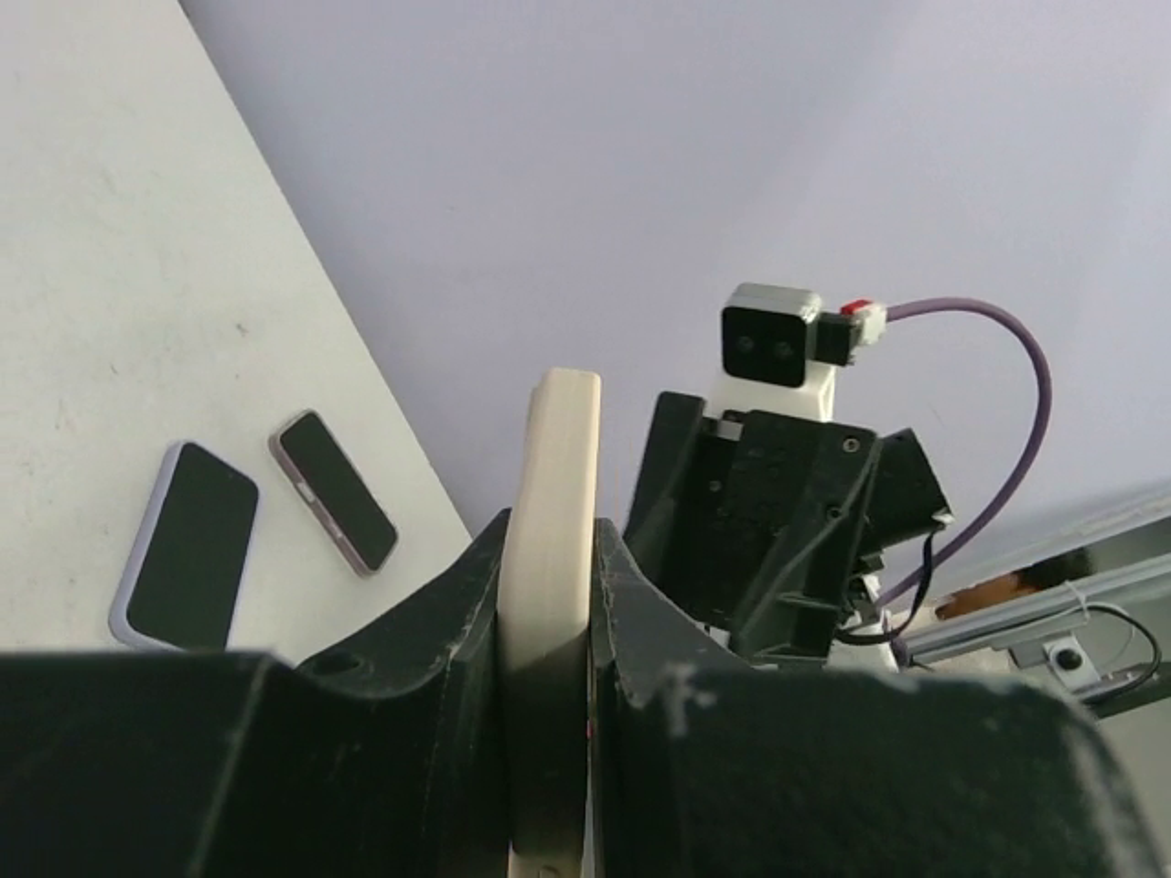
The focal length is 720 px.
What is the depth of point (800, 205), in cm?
76.1
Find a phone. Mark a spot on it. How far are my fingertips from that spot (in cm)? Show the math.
Where the fingertips would meet: pixel (557, 530), depth ≈ 14.9 cm
Phone: pixel (185, 567), depth ≈ 45.4 cm
Forward = object depth − fingertip depth = 45.4 − 14.9 = 30.5 cm
Right of the fingertips ≈ -24.7 cm
Down from the fingertips ≈ 6.0 cm
Total distance = √(forward² + right² + down²) = √(30.5² + (-24.7)² + 6.0²) = 39.7 cm
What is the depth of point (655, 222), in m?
0.78
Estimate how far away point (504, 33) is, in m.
0.73
